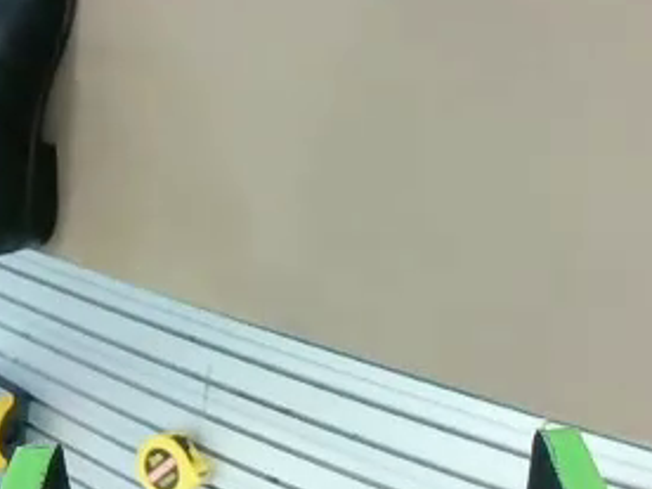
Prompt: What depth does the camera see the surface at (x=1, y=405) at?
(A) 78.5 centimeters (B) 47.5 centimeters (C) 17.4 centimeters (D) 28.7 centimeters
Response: (A) 78.5 centimeters

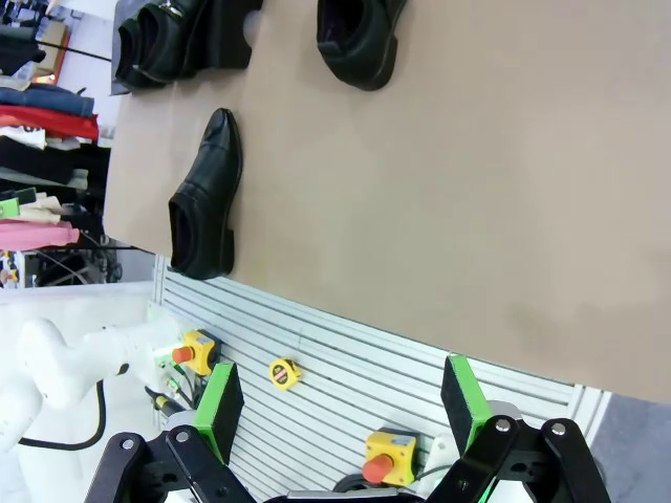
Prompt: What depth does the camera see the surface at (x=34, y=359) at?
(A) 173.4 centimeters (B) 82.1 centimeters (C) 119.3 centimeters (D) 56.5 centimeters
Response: (D) 56.5 centimeters

